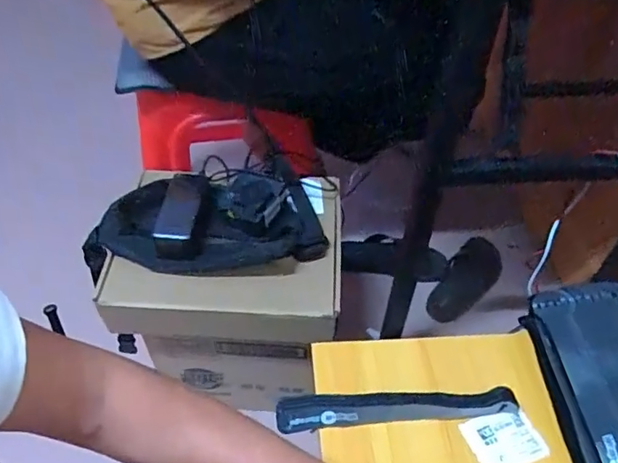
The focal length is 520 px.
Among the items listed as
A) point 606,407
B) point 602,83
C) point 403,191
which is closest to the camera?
point 606,407

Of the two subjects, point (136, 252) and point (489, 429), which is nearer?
point (489, 429)

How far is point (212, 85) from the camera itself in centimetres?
86.5

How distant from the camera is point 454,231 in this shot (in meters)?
1.252

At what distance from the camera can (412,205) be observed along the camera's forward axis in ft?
3.879

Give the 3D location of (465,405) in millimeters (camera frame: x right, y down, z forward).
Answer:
(131, 146, 432)

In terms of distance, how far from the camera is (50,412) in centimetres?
31.5

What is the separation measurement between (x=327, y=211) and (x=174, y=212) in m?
0.233

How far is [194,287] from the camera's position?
28.02 inches

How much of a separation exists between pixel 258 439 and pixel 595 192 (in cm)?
63.7

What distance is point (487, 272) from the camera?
113.7 cm

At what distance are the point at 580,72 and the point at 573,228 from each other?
0.844 feet

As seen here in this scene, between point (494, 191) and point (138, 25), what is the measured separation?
0.796m

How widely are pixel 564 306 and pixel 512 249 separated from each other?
0.794 metres

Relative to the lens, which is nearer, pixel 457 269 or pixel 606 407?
pixel 606 407

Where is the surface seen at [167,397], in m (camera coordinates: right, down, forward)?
(-0.092, 0.107, 0.331)

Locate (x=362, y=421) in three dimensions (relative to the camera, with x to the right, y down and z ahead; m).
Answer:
(0.045, 0.161, 0.434)

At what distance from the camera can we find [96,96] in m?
0.890

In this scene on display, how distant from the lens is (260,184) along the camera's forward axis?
2.576 feet

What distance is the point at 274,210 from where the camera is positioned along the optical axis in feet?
2.541

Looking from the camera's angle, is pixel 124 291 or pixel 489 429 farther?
pixel 124 291

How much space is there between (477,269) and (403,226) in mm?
195

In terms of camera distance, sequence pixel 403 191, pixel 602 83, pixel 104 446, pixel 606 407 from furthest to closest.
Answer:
pixel 403 191, pixel 602 83, pixel 606 407, pixel 104 446
